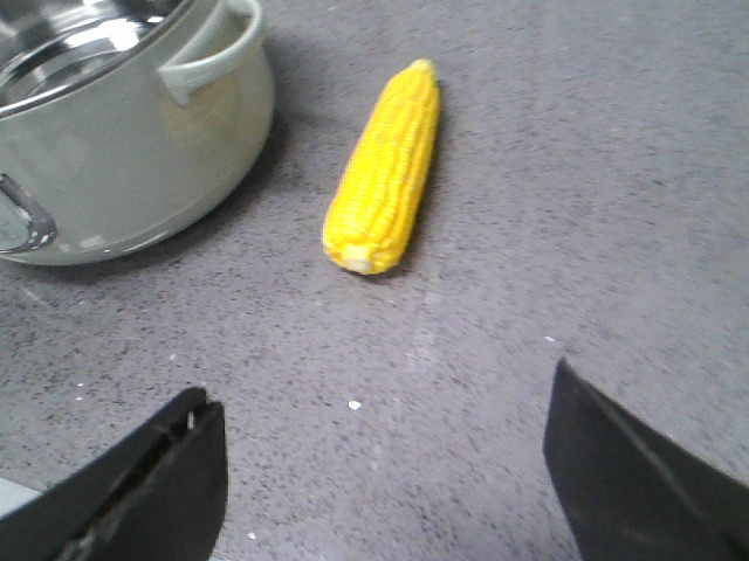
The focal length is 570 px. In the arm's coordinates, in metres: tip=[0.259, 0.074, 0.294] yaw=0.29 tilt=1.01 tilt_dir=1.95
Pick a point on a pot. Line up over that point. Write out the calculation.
Pot: at (136, 102)
Where the gripper would land: below the image
Gap right in the image ≈ -0.133 m
Gap up in the image ≈ 0.201 m
Image right, in the arm's axes = (cos(yaw), sin(yaw)) = (cos(0.29), sin(0.29)) = (0.958, 0.286)
Image up, in the arm's axes = (-sin(yaw), cos(yaw)) = (-0.286, 0.958)
Move = gap right * image right + gap up * image up = -0.133 * (0.958, 0.286) + 0.201 * (-0.286, 0.958) = (-0.185, 0.155) m
Target = tip + move = (0.259, 0.074) + (-0.185, 0.155) = (0.074, 0.229) m
Distance to move = sqrt((-0.185)^2 + 0.155^2) = 0.241 m
Lined up to begin with (within 0.02 m)? 0.241 >= 0.02, so no
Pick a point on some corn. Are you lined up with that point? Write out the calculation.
Corn: at (370, 219)
Where the gripper would land: below the image
Gap right in the image ≈ -0.024 m
Gap up in the image ≈ 0.170 m
Image right, in the arm's axes = (cos(yaw), sin(yaw)) = (cos(0.29), sin(0.29)) = (0.958, 0.286)
Image up, in the arm's axes = (-sin(yaw), cos(yaw)) = (-0.286, 0.958)
Move = gap right * image right + gap up * image up = -0.024 * (0.958, 0.286) + 0.170 * (-0.286, 0.958) = (-0.072, 0.156) m
Target = tip + move = (0.259, 0.074) + (-0.072, 0.156) = (0.187, 0.230) m
Distance to move = sqrt((-0.072)^2 + 0.156^2) = 0.172 m
Lined up (within 0.02 m)? 0.172 >= 0.02, so no
